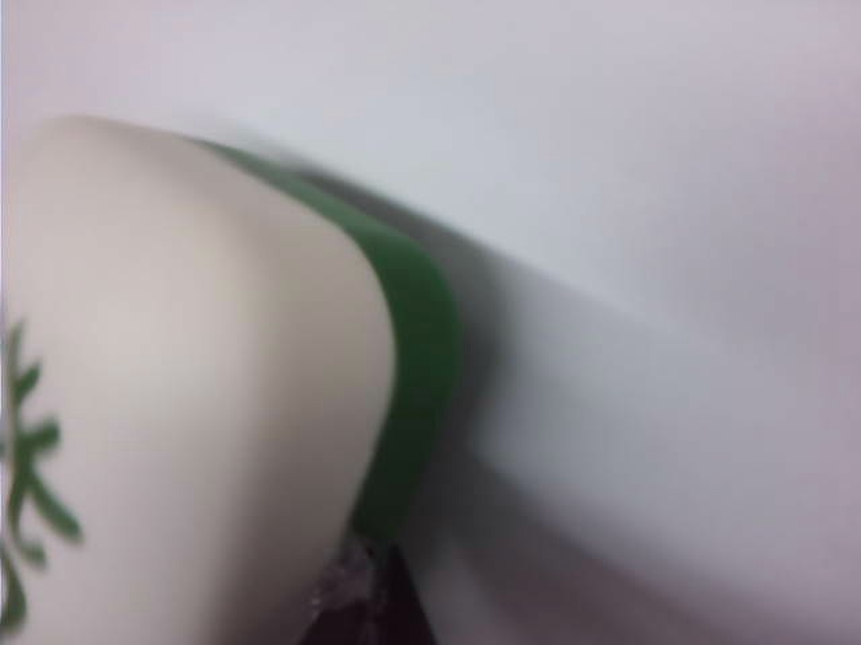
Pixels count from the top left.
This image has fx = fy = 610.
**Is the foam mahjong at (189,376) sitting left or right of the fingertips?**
left

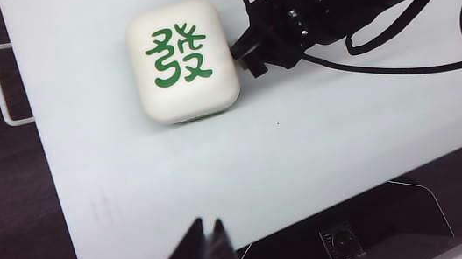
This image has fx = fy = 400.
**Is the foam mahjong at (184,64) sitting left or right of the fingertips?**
left

